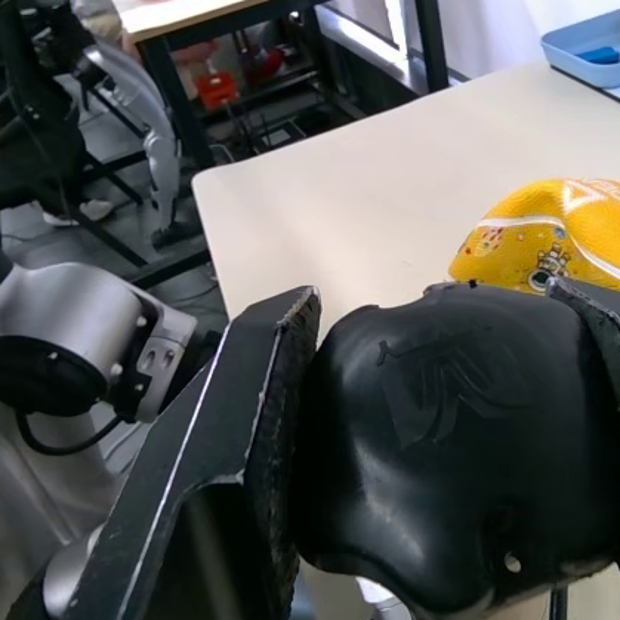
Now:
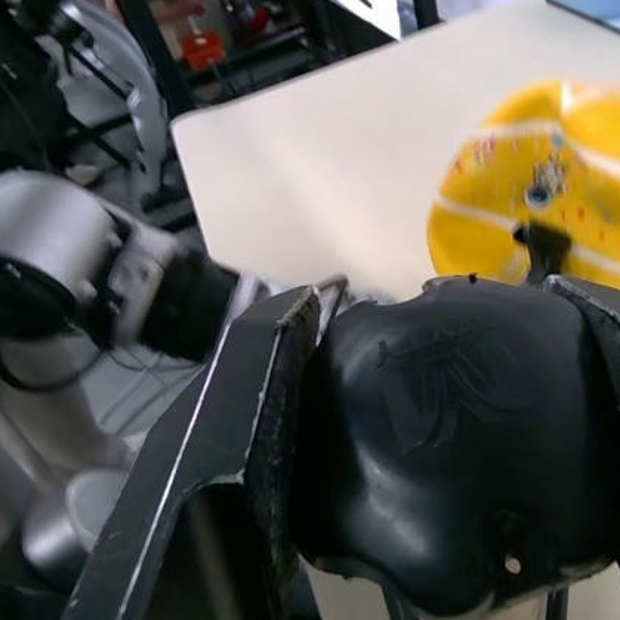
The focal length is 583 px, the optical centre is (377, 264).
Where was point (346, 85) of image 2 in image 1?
[360, 145]
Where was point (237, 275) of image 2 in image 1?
hidden
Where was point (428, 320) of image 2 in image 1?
on the gripper
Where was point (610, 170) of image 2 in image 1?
[607, 267]
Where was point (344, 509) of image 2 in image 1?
on the gripper
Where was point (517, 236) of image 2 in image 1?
hidden
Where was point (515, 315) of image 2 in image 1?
on the gripper
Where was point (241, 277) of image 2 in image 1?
hidden
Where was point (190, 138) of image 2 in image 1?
[209, 193]
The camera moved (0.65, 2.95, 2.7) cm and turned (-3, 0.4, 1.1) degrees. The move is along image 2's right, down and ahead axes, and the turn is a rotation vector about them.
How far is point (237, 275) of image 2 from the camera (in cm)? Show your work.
Match in image 1: hidden, so can't triangulate
Depth ≈ 32.4 cm
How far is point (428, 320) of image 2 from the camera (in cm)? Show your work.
Match in image 1: it moves with the camera, so can't triangulate
Depth ≈ 7.8 cm
